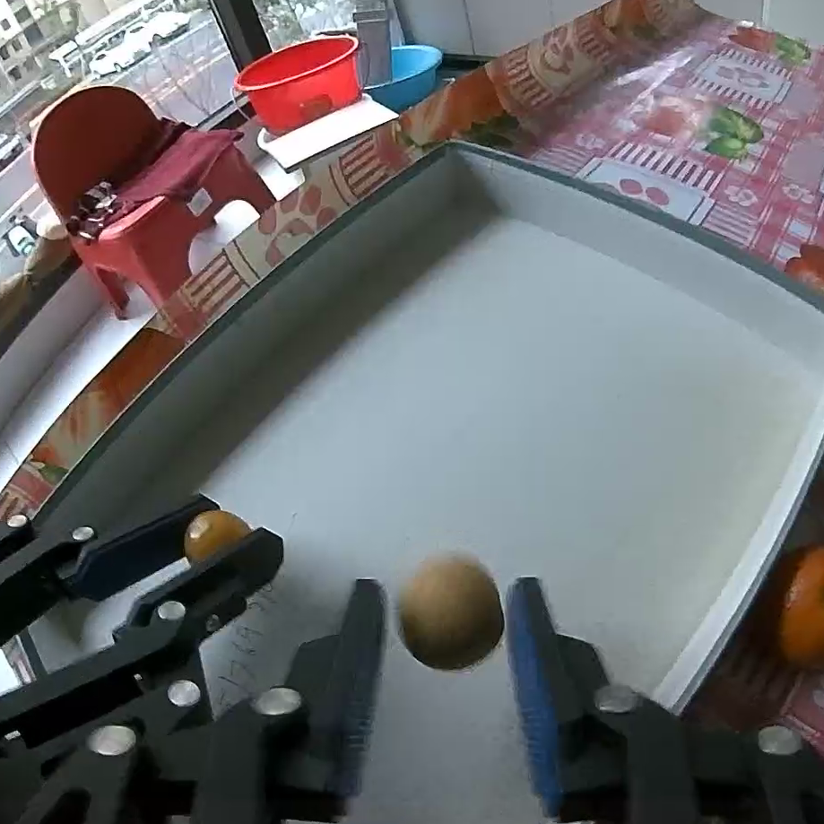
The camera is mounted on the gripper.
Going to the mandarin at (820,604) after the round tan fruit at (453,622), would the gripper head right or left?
Right.
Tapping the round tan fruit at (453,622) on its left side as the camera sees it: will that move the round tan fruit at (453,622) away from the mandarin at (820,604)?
No.
